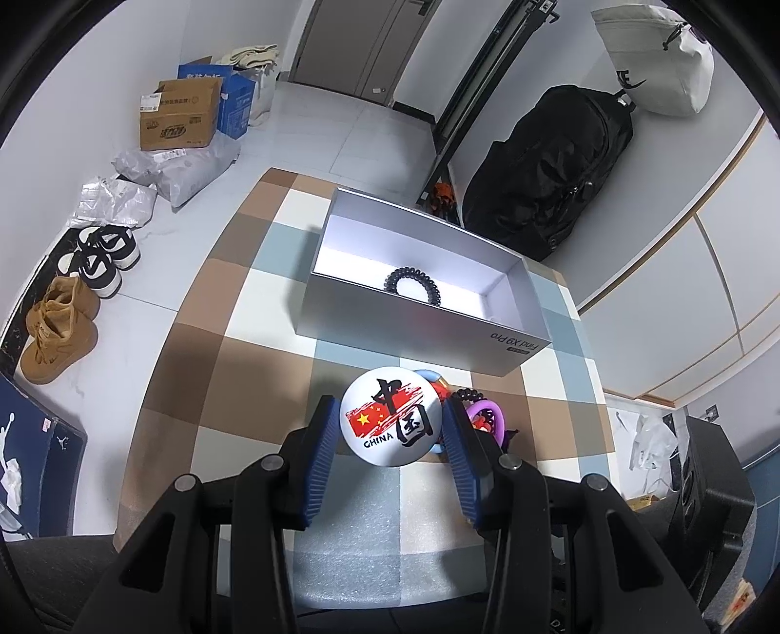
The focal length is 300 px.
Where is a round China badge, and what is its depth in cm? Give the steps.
Position in the image: (391, 422)
Opposite edges: (390, 366), (390, 466)
Size in pixels = 466 - 366 = 100 px
Actual size: about 4.1 cm
Depth = focal length * actual size / size in pixels = 300 * 4.1 / 100 = 12.3 cm
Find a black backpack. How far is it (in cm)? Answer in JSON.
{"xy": [551, 165], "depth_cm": 40.3}
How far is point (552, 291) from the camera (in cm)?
36.7
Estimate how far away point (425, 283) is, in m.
0.27
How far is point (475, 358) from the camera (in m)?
0.22
